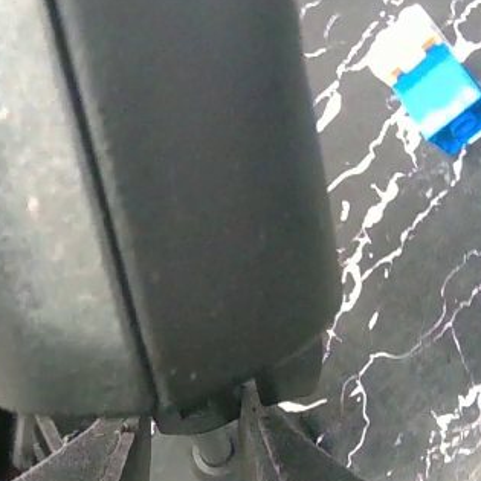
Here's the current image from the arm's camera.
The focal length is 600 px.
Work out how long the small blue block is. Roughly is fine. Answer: 2in
